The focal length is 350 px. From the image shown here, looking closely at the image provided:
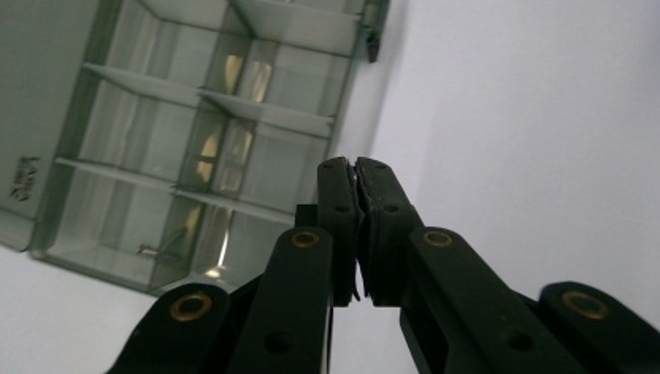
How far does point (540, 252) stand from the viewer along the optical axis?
0.181 metres

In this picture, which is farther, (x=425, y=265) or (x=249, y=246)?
(x=249, y=246)

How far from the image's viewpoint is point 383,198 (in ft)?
0.283

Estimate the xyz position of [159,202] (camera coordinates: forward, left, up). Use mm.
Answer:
(201, 100, -9)

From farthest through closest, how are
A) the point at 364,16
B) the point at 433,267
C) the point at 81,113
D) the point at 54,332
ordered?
the point at 54,332
the point at 81,113
the point at 364,16
the point at 433,267

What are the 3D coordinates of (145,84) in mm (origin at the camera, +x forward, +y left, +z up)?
(176, 95, 53)

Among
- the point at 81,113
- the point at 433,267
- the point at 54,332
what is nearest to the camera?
the point at 433,267

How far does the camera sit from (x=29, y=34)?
20.7cm

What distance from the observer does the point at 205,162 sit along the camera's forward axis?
0.181 m

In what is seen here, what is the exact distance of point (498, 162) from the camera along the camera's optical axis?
18.6 centimetres

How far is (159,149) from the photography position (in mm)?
203

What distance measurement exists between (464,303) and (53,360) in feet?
0.821

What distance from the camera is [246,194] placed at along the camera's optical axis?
0.197 meters

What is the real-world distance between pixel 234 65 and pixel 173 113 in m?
0.050

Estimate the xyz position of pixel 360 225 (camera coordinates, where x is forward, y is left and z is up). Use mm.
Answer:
(86, -8, -10)

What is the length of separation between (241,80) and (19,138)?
135 mm

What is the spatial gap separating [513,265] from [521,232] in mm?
18

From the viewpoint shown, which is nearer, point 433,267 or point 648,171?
point 433,267

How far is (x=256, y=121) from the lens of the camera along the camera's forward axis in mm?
198

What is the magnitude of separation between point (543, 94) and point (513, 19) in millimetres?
45

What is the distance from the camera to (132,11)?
197mm

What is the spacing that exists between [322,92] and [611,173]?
16.0 cm

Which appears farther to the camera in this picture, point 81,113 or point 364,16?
point 81,113
